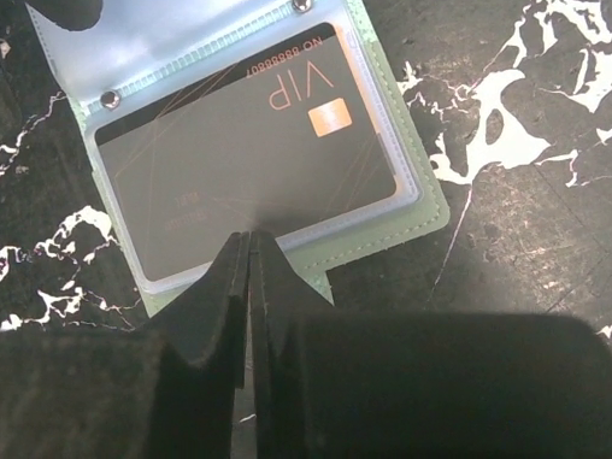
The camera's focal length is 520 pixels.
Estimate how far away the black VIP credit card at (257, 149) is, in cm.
16.7
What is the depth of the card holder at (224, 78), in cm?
16.9
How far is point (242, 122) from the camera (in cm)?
16.0
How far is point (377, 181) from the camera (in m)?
0.15
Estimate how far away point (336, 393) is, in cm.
3.1
